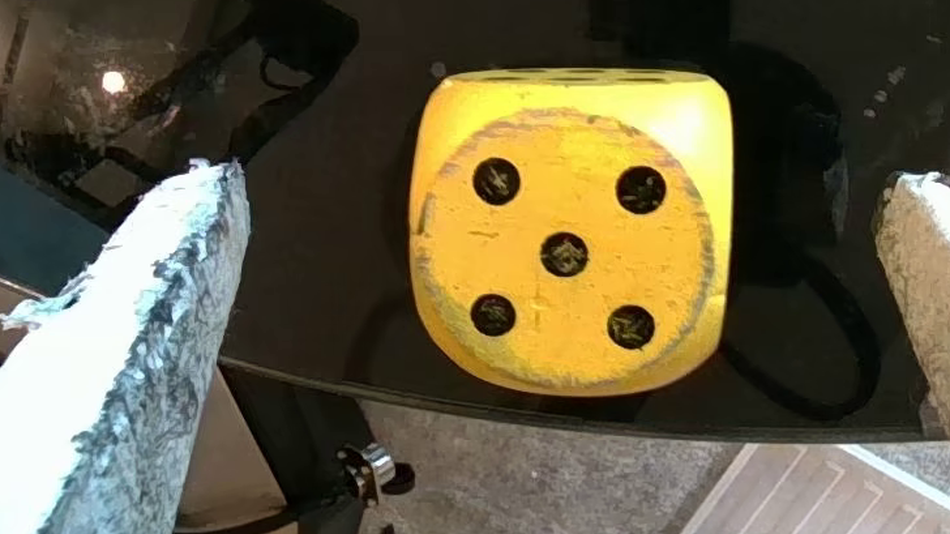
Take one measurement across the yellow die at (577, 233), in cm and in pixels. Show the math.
True size ≈ 5.3 cm
Endpoints: (409, 233), (730, 233)
Size in pixels = 730 − 409 = 321 px
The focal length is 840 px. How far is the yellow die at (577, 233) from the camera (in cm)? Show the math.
Distance from the camera = focal length × true size / size in pixels = 840 × 5.3 / 321 = 13.9 cm
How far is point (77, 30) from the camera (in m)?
0.20
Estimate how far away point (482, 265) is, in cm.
14.2
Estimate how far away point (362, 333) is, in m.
0.20
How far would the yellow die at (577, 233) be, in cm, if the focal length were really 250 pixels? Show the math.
Distance from the camera = focal length × true size / size in pixels = 250 × 5.3 / 321 = 4.1 cm
